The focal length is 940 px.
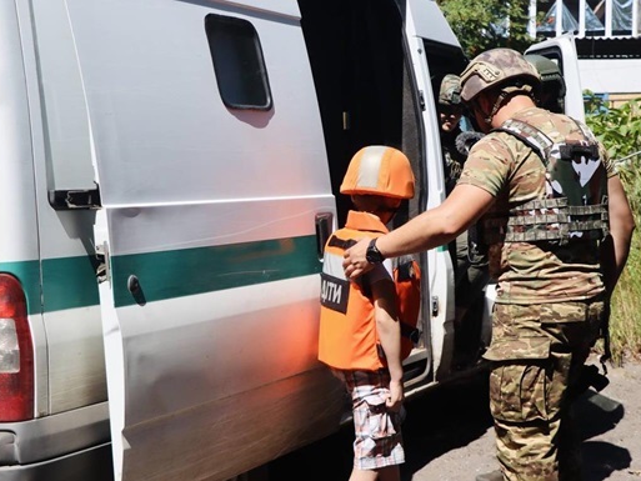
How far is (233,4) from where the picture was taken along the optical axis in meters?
3.52

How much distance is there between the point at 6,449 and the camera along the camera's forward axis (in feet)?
9.03

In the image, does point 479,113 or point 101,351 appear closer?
point 101,351

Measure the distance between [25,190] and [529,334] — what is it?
1778 millimetres

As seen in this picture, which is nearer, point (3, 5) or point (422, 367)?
point (3, 5)

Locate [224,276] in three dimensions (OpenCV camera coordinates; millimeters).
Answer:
(-339, 128, 3312)

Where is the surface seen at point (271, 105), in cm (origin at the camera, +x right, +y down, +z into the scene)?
(-19, -52, 359)

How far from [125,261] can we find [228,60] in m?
0.98

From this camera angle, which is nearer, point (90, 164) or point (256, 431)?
point (90, 164)

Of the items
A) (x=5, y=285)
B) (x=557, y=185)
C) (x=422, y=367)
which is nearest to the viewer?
(x=5, y=285)

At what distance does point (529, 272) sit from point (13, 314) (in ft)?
5.78

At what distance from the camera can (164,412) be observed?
307 centimetres

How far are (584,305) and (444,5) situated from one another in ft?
24.0

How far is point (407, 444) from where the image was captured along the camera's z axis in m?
5.52

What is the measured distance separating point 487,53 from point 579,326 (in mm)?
1057

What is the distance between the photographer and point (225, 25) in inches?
139

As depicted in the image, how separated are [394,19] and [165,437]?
267cm

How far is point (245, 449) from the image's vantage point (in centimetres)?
351

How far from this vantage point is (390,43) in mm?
4922

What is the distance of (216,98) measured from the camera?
336 centimetres

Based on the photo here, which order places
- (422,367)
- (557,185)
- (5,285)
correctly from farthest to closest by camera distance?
(422,367) > (557,185) > (5,285)

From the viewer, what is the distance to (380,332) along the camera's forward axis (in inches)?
137

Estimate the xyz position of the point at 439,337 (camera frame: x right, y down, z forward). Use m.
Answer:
(0.60, 0.49, 4.71)
